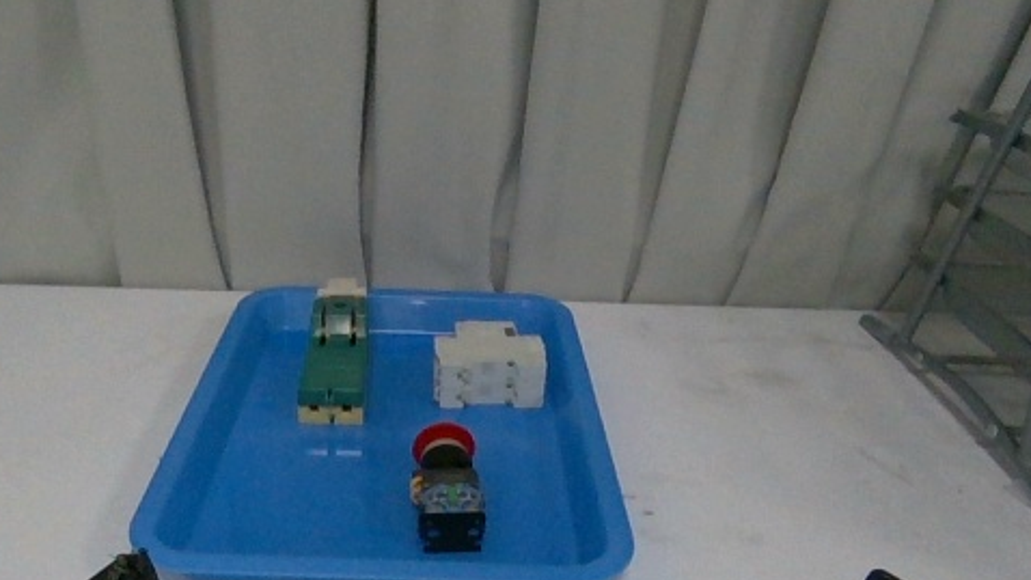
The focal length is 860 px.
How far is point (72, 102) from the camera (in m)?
0.66
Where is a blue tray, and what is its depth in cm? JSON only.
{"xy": [264, 488], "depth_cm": 53.1}
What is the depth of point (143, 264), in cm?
74.1
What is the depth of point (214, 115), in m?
0.67
